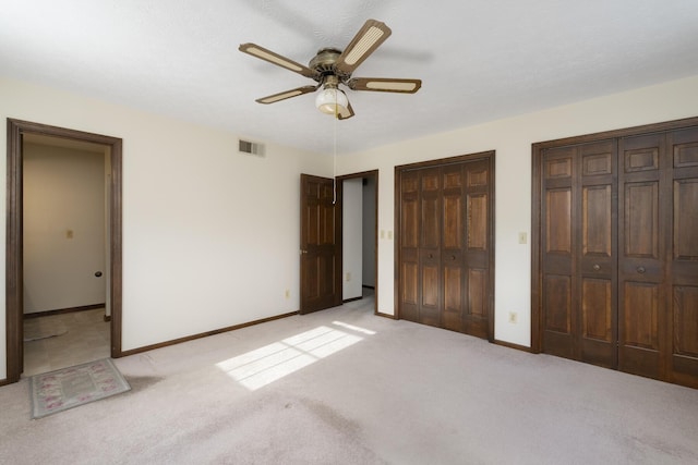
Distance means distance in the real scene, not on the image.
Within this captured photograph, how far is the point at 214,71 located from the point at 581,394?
12.0ft

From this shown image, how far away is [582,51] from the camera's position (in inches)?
86.5

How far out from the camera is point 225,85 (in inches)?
106

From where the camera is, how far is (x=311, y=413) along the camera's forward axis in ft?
7.27

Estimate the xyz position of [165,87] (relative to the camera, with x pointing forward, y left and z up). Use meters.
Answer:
(2.73, 1.52, 1.20)

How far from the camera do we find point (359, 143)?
447cm

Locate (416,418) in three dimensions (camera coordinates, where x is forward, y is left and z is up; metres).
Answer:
(2.16, -0.44, -1.22)

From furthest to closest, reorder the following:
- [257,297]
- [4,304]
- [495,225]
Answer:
1. [257,297]
2. [495,225]
3. [4,304]

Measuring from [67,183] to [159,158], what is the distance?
264 centimetres

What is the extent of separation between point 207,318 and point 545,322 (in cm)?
362

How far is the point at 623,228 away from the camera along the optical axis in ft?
9.39

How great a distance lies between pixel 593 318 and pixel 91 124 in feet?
16.2

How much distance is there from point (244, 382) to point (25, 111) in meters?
2.84

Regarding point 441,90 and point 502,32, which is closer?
point 502,32

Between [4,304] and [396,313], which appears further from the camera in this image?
[396,313]

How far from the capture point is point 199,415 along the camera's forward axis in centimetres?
219

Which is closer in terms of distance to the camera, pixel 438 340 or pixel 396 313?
pixel 438 340

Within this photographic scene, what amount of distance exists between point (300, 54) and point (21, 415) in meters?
3.02

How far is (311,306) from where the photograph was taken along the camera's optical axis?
4805 mm

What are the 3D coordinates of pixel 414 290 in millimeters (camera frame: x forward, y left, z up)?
(4344, -869, -761)

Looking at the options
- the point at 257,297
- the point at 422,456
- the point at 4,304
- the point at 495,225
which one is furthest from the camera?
the point at 257,297

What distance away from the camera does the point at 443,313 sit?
4059 mm

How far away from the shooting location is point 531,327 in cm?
332
